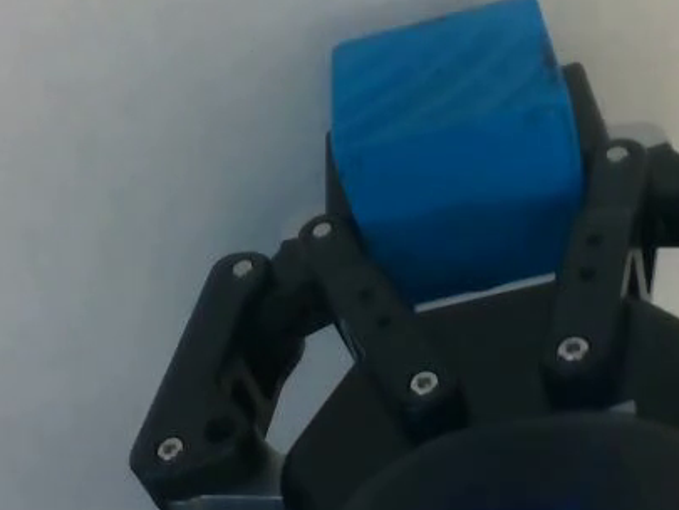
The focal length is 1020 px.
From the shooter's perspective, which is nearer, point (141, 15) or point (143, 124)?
point (141, 15)

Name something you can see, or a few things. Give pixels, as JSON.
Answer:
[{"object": "blue cube", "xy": [458, 150]}]

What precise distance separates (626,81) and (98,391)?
21.4cm

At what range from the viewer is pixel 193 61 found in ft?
0.95

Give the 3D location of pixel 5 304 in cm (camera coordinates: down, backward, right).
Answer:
(1.7, -35.0, -11.4)

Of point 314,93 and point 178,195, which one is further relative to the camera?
point 178,195

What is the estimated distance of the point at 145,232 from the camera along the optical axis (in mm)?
327

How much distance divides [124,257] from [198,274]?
0.02 meters

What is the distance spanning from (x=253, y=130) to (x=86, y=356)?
0.12 metres

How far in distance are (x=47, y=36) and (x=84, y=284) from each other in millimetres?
90

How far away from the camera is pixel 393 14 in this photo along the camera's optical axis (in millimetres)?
276

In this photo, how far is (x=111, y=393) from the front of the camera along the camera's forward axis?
14.74 inches

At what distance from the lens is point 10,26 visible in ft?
0.93

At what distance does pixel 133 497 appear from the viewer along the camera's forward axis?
0.41 metres

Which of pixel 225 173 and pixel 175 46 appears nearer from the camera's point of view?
pixel 175 46

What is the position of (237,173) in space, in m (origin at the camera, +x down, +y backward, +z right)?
(-0.025, -0.311, -0.031)

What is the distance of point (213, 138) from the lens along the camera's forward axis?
0.997 feet

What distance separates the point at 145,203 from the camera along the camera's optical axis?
32.0 centimetres
